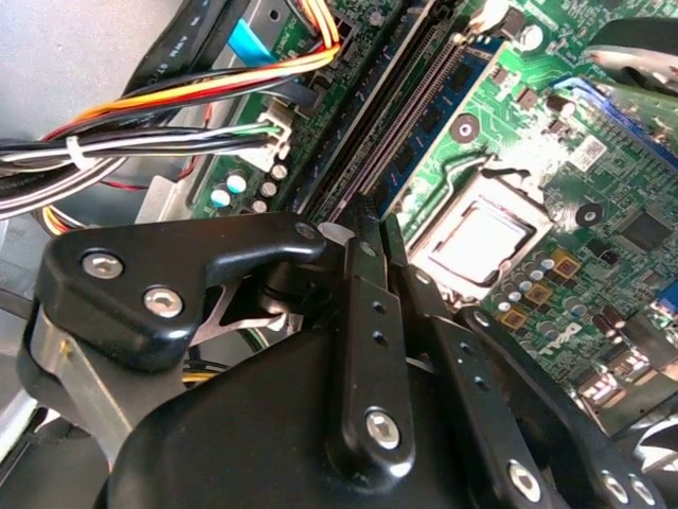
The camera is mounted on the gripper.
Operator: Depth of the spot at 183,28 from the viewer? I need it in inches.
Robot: 4.0
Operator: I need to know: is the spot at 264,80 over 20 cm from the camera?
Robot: no
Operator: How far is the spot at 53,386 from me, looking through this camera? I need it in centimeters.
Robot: 7.9
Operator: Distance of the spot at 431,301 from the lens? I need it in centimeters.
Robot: 11.7
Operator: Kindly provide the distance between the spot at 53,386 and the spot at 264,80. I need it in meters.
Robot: 0.089
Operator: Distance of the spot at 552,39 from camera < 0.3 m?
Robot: yes
